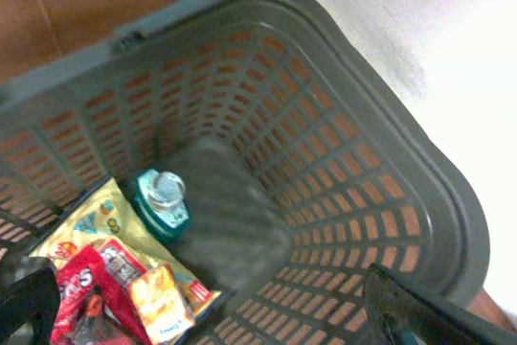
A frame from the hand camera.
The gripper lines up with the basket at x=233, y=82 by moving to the right.
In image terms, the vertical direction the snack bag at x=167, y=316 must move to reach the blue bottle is up.
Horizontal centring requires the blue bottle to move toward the right.
